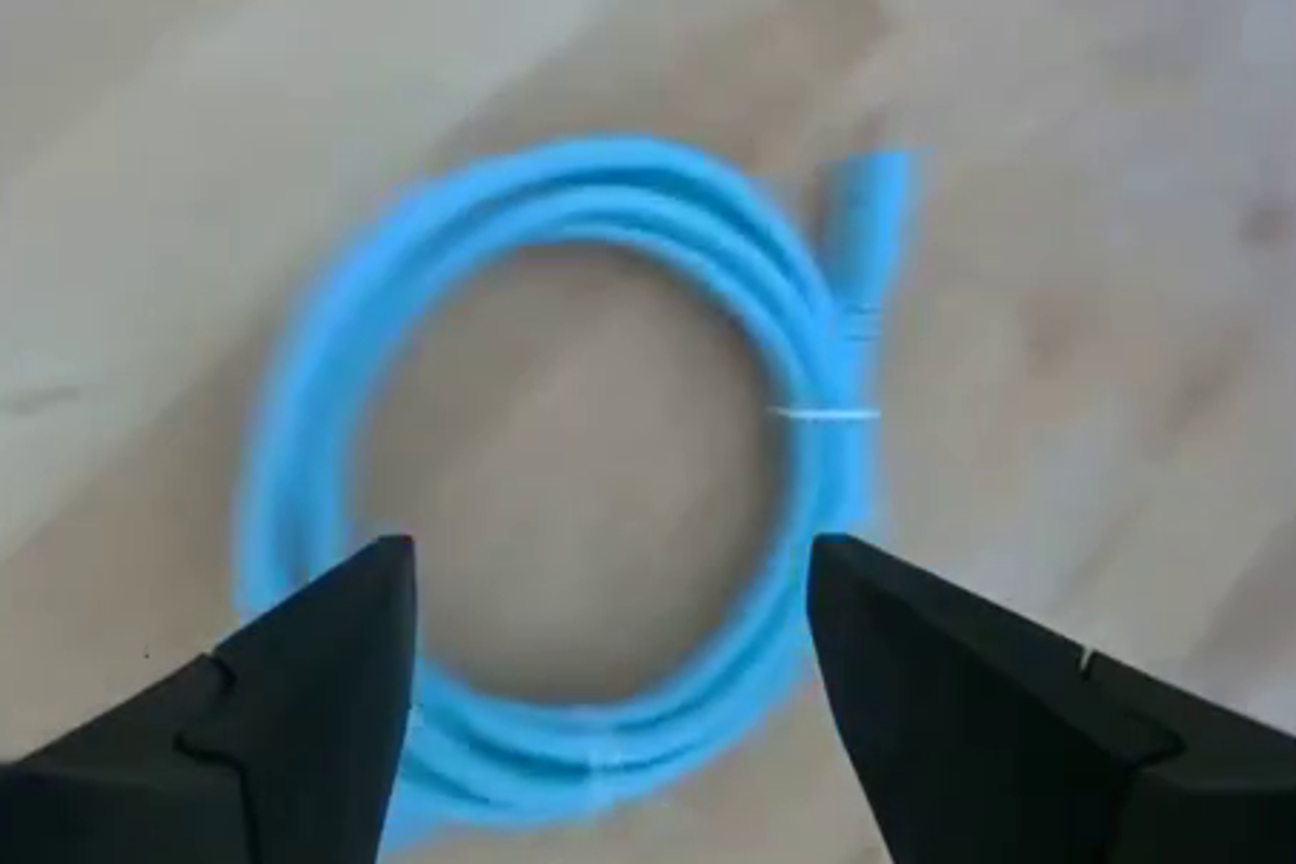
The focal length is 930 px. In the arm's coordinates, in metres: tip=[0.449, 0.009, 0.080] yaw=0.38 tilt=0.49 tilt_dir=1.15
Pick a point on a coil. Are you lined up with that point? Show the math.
Coil: pixel (576, 453)
Going straight down, the gripper lands at: (429, 494)
Offset right in the image ≈ 0.032 m
Offset up in the image ≈ 0.008 m
Image right, in the arm's axes = (cos(yaw), sin(yaw)) = (cos(0.38), sin(0.38)) = (0.929, 0.371)
Image up, in the arm's axes = (-sin(yaw), cos(yaw)) = (-0.371, 0.929)
Move = offset right · image right + offset up · image up = 0.032 · (0.929, 0.371) + 0.008 · (-0.371, 0.929) = (0.027, 0.019) m
New position = tip + move = (0.449, 0.009) + (0.027, 0.019) = (0.476, 0.028) m
Distance to move = √(0.027² + 0.019²) = 0.033 m
Lined up (within 0.02 m)? 0.033 ≥ 0.02, so no
